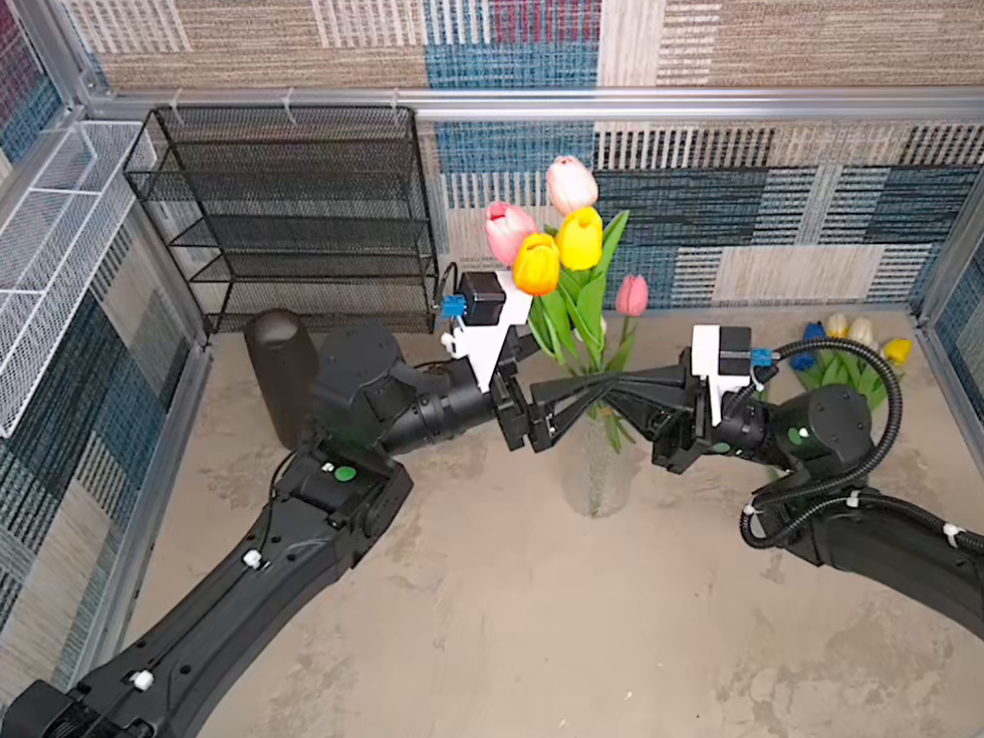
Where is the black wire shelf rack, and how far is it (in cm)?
(317, 215), 113.0 cm
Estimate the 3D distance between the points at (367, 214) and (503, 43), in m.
0.33
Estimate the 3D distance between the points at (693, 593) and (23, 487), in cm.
77.8
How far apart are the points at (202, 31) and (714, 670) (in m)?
0.96
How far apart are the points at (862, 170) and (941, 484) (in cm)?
45.8
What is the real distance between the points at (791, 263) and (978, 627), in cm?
80.5
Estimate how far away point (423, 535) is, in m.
0.99
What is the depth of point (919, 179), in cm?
111.0
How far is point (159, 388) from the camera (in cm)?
115.2
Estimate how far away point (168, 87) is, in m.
0.96
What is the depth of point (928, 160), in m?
1.09
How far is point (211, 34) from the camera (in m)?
0.91
